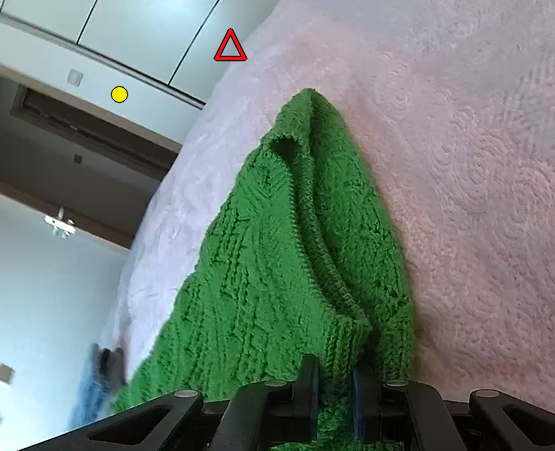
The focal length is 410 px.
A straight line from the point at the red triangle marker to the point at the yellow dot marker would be 0.6 m long.
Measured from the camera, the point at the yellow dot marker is 2.0 m away.
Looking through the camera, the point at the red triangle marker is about 1.9 m away.
